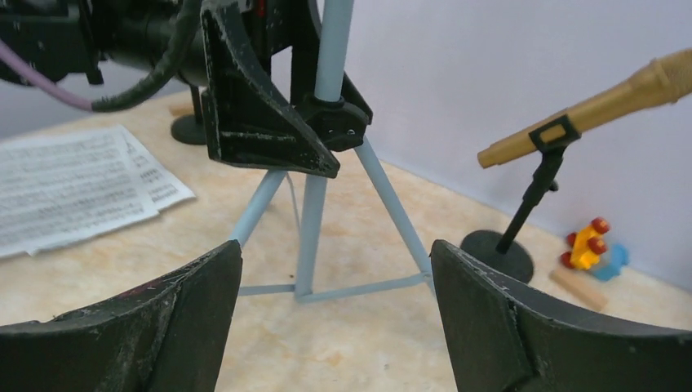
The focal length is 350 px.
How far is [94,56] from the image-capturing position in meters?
0.240

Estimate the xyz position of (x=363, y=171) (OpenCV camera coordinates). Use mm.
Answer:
(34, -52, 698)

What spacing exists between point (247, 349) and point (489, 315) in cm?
34.4

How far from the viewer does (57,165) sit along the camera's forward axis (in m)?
0.563

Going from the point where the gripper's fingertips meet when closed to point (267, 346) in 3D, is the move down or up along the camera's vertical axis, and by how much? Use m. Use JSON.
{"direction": "down", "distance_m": 0.141}

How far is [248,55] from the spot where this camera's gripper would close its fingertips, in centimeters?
12.3

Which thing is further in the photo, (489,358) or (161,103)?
(161,103)

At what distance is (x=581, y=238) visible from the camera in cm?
58.2

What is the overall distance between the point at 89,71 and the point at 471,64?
55.4cm

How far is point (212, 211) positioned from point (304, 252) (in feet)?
0.819

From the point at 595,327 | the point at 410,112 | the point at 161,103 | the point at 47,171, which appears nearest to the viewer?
the point at 595,327

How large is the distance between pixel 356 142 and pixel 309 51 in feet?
0.296

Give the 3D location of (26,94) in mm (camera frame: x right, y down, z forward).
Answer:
(-590, -192, 644)

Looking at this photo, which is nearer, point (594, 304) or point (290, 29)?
point (290, 29)

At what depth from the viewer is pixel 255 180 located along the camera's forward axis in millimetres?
616

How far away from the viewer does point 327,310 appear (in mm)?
431

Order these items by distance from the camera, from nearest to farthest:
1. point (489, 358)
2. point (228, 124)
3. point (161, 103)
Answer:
point (489, 358) < point (228, 124) < point (161, 103)

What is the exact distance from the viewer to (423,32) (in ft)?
2.031

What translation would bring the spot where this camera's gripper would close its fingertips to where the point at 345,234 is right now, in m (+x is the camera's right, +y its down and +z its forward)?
(0.003, 0.035, 0.396)

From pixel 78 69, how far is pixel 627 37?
0.639m

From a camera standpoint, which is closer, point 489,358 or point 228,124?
point 489,358

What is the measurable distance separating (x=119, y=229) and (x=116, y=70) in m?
0.472

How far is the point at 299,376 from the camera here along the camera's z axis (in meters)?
0.362

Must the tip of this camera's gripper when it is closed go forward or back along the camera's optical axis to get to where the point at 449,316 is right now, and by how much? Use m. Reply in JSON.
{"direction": "back", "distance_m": 0.024}

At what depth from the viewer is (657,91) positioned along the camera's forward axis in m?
0.345

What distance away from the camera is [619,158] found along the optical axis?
55.5cm

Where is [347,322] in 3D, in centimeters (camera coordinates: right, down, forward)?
(0.1, 14.8, 42.2)
